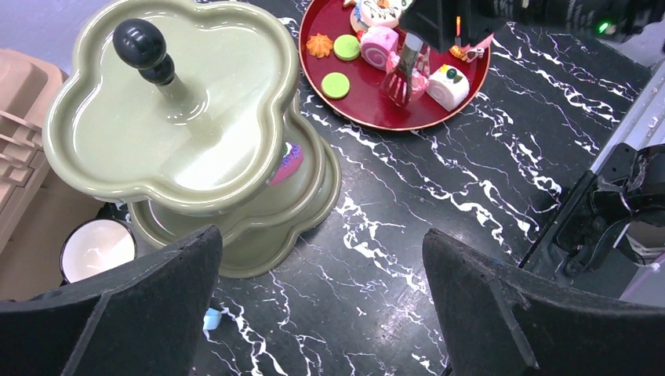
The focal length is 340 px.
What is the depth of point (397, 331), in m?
0.46
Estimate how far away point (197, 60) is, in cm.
27.9
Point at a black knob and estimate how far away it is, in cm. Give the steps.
Pixel: (139, 43)
Endpoints: (133, 67), (161, 33)
Size in the image = √((161 − 133)² + (67 − 33)²) = 44 px
True size ≈ 2.7 cm
Distance = focal length × true size ÷ size in the image = 340 × 2.7 ÷ 44 = 20.9 cm
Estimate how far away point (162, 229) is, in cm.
35.3
